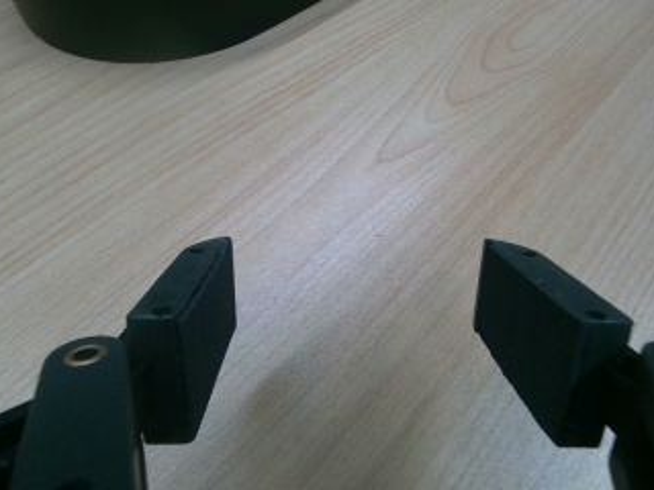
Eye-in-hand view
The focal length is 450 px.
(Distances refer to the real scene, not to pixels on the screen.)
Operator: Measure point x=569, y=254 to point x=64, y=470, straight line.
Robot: 6 inches
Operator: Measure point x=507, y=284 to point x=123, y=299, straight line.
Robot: 4 inches
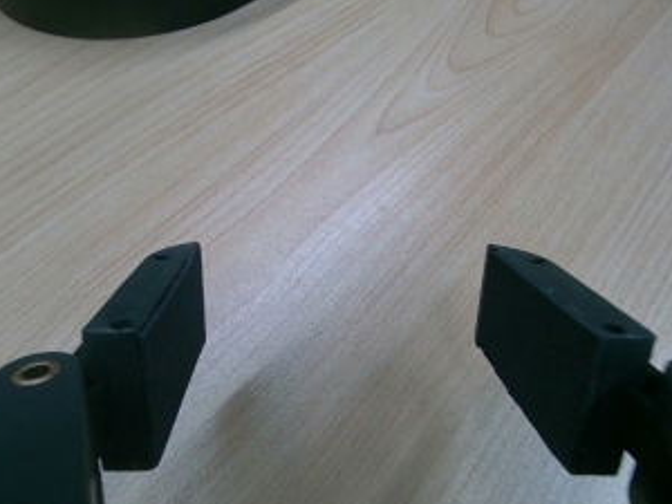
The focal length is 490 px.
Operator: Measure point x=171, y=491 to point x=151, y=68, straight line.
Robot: 6 inches
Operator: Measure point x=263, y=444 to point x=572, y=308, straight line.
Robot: 3 inches
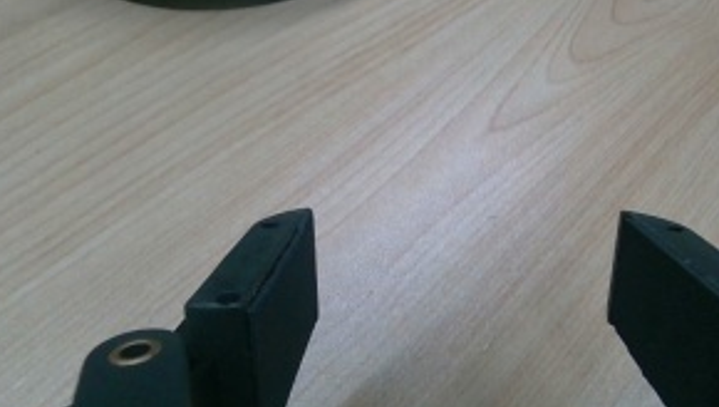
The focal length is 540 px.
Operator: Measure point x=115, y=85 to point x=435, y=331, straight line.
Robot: 5 inches
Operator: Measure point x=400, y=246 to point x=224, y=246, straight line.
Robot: 2 inches
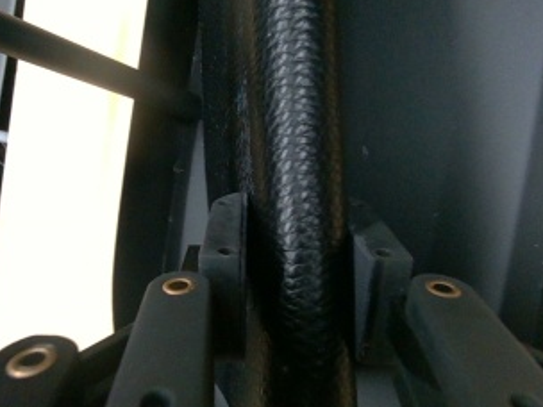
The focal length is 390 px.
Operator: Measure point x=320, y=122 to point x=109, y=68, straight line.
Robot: 4 inches
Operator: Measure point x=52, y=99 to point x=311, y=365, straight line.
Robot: 11 inches
